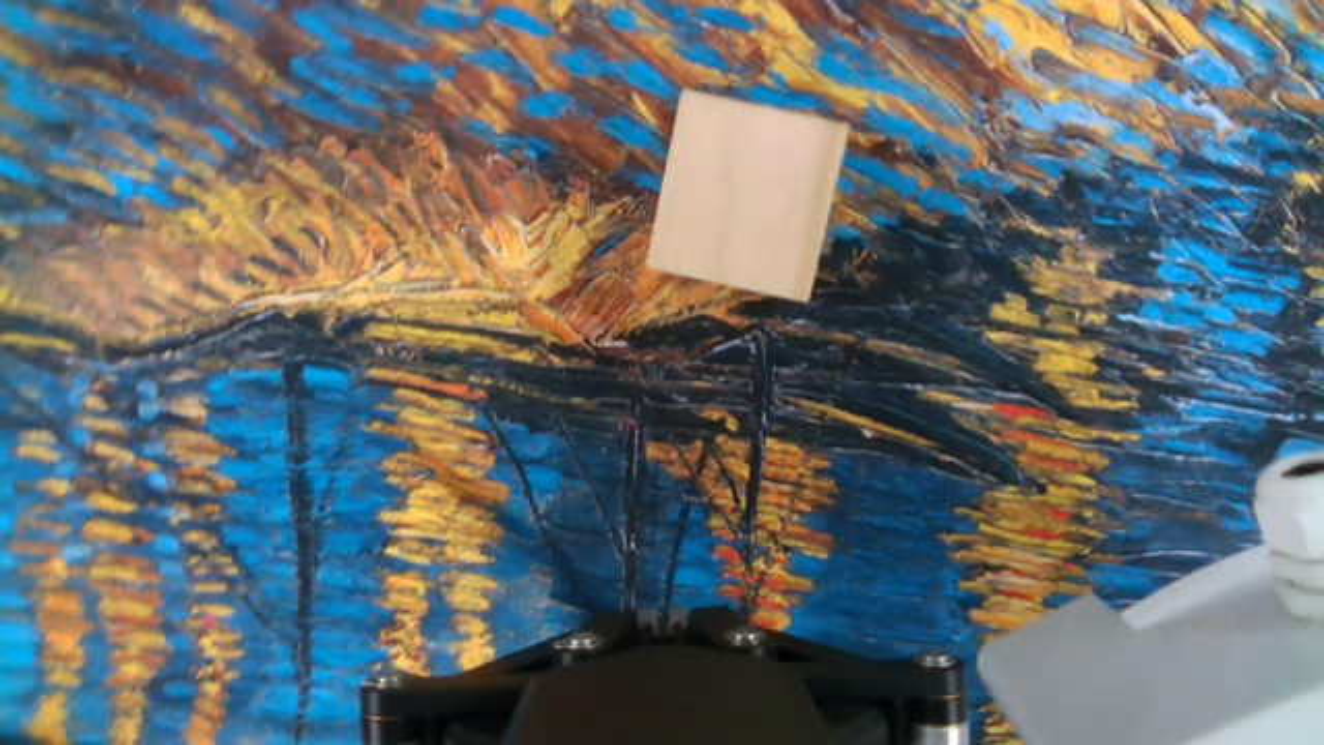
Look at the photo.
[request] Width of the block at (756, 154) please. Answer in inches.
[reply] Best guess: 2.3in.
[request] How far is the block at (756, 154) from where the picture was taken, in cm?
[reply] 32.7cm or so.
